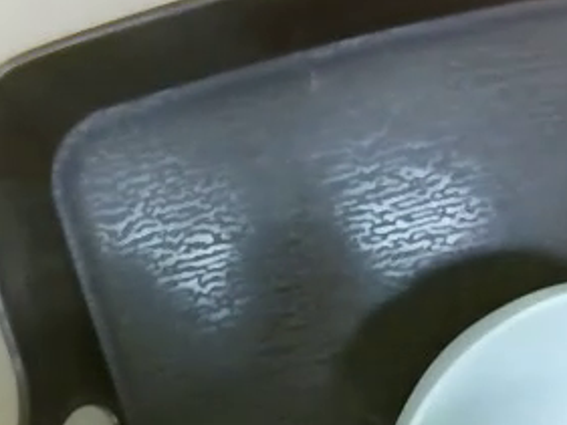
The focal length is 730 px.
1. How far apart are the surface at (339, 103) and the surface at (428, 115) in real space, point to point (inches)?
1.1
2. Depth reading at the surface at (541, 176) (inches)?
9.1
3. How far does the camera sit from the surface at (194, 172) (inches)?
8.3
